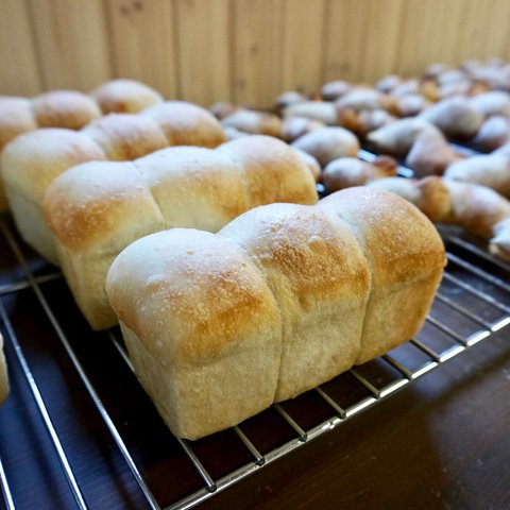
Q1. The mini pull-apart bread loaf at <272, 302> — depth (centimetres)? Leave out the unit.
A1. 33

